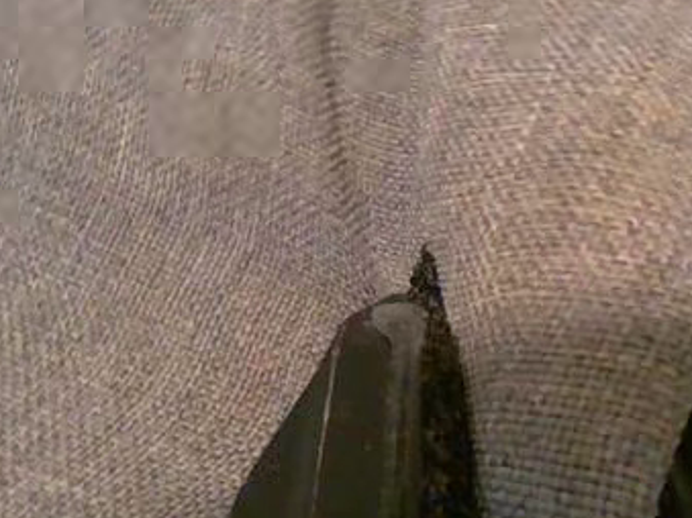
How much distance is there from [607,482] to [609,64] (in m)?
0.042

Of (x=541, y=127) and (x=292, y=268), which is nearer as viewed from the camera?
(x=541, y=127)

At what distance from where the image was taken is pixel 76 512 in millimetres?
87

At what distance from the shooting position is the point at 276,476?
0.071m

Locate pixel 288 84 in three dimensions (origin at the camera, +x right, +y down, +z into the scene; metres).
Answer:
(-0.008, -0.024, 0.112)

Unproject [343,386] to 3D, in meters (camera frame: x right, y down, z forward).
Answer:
(0.000, 0.012, 0.076)

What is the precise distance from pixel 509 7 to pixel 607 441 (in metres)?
0.051

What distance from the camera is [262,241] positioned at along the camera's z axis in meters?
0.107

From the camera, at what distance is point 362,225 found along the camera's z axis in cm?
10.4

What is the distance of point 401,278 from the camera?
0.311 feet

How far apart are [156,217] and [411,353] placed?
0.045 meters

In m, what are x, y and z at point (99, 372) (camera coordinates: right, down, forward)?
(-0.028, 0.013, 0.097)

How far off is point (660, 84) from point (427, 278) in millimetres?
31

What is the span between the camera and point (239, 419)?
0.096m

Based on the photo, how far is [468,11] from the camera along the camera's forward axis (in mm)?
95

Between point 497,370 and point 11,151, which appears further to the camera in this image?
point 11,151

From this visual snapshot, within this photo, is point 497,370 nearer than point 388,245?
Yes

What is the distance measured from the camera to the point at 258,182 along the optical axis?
0.359 ft

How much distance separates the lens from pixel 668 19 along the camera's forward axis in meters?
0.082

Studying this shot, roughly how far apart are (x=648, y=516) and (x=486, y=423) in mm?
15
